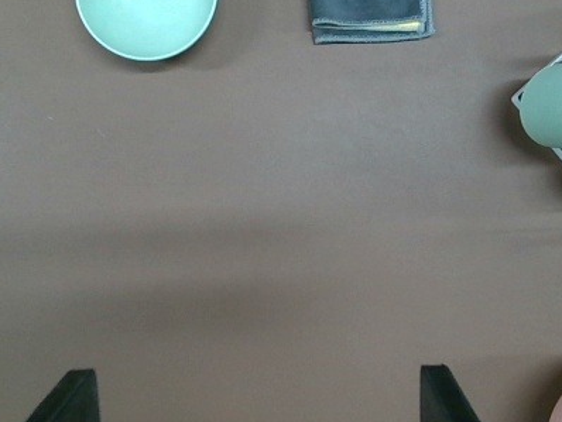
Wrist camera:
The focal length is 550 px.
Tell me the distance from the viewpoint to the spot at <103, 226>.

0.580 meters

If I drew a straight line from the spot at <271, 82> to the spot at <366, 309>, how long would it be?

0.256 meters

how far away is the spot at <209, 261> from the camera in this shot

0.578 meters

